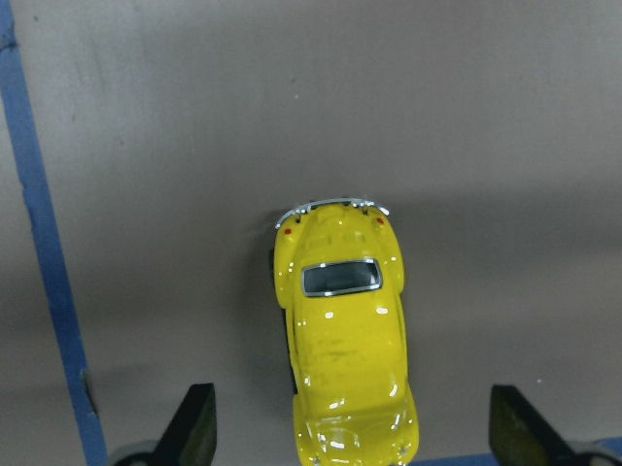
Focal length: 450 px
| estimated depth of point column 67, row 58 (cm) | 16 |
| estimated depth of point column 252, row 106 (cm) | 17 |
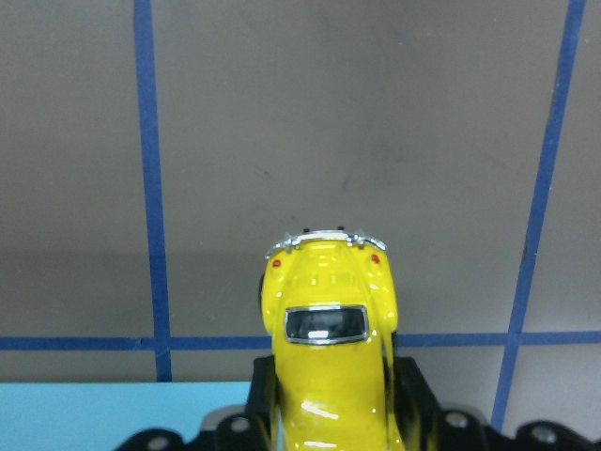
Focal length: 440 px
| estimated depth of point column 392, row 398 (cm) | 15 |
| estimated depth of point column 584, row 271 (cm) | 29 |
